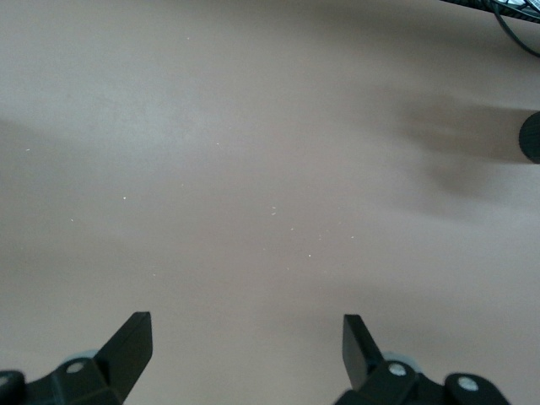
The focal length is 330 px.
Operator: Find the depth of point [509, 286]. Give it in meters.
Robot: 0.596 meters.
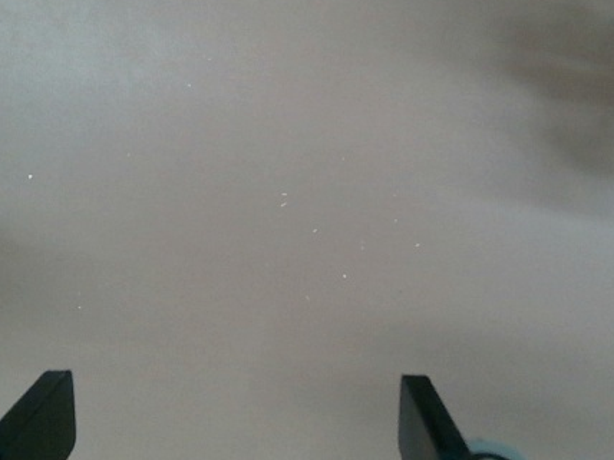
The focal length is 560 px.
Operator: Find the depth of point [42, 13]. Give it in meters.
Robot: 0.541 meters.
